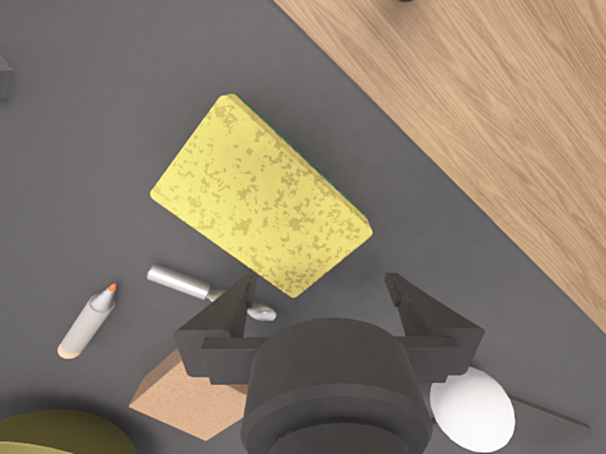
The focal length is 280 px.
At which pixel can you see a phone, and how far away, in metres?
(540, 429), 0.274 metres

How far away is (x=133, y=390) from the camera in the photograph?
26.2 cm

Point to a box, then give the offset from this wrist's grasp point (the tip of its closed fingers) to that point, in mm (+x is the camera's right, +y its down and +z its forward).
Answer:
[188,399], offset (-101, 110, 66)

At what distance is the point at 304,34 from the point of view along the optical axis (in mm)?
131

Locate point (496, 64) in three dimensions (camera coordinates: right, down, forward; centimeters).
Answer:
(51.5, -43.2, 74.5)

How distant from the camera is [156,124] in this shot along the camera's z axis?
15.0 cm

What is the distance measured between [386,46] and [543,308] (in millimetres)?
742

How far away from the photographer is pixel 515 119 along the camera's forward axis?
31.85 inches

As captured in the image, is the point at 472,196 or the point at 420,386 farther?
the point at 472,196

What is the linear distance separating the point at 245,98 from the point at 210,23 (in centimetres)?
3.4

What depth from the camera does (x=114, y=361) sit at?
24.3 centimetres

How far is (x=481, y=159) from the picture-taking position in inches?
34.02

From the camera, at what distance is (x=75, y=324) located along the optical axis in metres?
0.203

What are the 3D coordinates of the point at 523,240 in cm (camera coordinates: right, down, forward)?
(78.6, 4.9, 100.0)

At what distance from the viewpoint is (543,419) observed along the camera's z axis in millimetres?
265

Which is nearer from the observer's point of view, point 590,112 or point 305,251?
point 305,251

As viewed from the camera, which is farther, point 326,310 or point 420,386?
point 420,386

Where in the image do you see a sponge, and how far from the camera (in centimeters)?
(260, 199), 14.4 centimeters

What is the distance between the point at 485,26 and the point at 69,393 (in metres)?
1.048

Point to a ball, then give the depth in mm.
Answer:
(473, 410), 197 mm

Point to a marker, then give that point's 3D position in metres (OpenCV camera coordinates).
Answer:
(87, 323), at (-0.153, 0.068, 0.198)

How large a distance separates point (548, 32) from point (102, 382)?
3.686 feet
